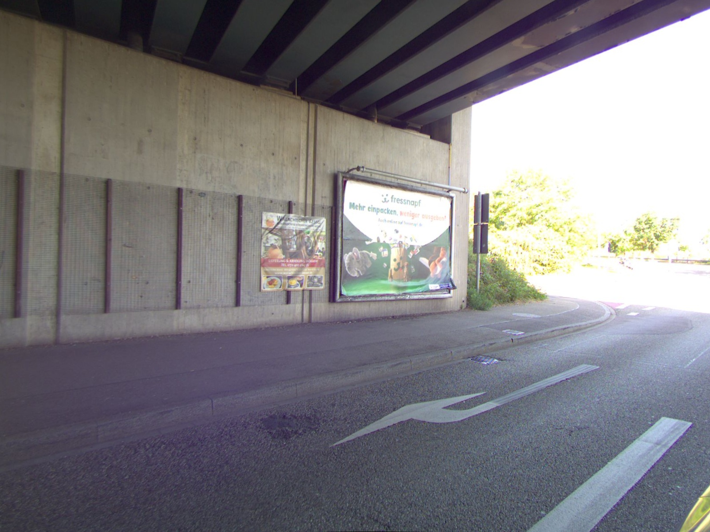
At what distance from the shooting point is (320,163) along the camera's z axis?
9383 mm

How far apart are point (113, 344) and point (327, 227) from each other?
4511 mm

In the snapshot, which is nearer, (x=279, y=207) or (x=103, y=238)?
(x=103, y=238)

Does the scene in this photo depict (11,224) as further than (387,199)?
No

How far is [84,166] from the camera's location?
6.80 m

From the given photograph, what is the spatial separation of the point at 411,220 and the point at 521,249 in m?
40.9

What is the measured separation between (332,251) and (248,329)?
2421 mm

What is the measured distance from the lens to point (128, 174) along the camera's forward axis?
7171 mm

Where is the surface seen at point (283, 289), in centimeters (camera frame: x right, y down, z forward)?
(-142, 46, 888)

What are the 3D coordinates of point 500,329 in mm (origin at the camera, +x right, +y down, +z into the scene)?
(3033, 1262, 9038)

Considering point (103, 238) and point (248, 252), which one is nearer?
point (103, 238)

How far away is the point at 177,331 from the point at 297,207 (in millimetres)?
3195

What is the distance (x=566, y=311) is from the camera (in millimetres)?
12471

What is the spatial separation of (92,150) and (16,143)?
90 cm

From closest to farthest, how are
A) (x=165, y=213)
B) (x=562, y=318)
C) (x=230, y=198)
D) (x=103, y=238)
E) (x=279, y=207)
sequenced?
(x=103, y=238) → (x=165, y=213) → (x=230, y=198) → (x=279, y=207) → (x=562, y=318)

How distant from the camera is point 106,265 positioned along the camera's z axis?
275 inches

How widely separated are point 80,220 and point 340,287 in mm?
4826

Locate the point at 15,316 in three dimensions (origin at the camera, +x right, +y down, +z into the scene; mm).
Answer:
(-4695, 673, 6339)

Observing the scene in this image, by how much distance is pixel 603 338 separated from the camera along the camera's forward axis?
913 centimetres

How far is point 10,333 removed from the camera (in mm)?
6313

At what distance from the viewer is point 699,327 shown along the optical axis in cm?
1068

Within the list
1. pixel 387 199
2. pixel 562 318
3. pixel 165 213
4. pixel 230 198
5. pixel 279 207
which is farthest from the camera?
pixel 562 318

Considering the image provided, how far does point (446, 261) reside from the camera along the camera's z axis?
11.6m
